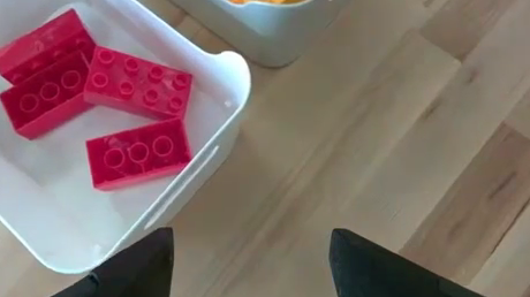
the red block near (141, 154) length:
0.07 m
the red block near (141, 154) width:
0.03 m
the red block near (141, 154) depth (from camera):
0.25 m
